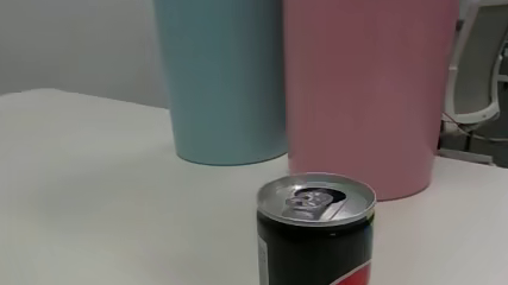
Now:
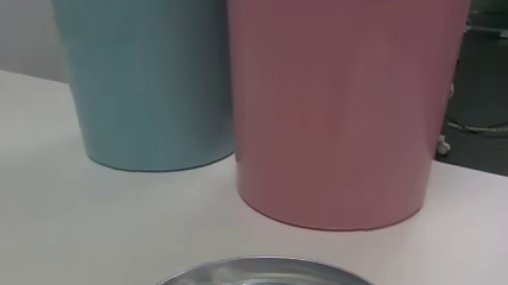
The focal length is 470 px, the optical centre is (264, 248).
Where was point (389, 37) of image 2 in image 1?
[393, 63]
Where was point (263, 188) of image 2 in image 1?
[308, 171]
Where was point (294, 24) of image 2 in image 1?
[329, 56]
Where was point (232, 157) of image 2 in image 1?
[284, 156]
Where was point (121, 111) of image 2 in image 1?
[206, 120]
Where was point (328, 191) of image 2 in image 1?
[354, 171]
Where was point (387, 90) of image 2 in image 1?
[393, 99]
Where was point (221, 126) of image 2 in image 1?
[278, 131]
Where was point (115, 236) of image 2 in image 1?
[204, 203]
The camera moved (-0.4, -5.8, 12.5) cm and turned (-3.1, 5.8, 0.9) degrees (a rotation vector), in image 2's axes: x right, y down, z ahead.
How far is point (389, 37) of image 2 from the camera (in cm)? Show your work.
Same point in image 1: (393, 63)
Lens distortion: small
With the camera's turn undone = (393, 63) rotated by (3.1, -5.8, -0.9) degrees = (342, 36)
Shift in x = 342 - 389 = -47 px
Pixels from centre = 342 - 264 = 78 px
Depth = (focal length * move right - pixels from centre * move ahead) / shift = (470 * (-0.4) - 78 * 12.5) / (-47) = (-188 - 975) / (-47) = -1163 / (-47) = 24.7 cm
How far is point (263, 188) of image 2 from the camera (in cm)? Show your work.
Same point in image 1: (308, 171)
Lens distortion: small
With the camera's turn undone = (308, 171) rotated by (3.1, -5.8, -0.9) degrees = (259, 145)
Shift in y = 145 - 188 = -43 px
Pixels from centre = 145 - 248 = -103 px
Depth = (focal length * move down - pixels from centre * move ahead) / shift = (470 * (-5.8) - (-103) * 12.5) / (-43) = (-2726 - (-1287.5)) / (-43) = -1438.5 / (-43) = 33.5 cm
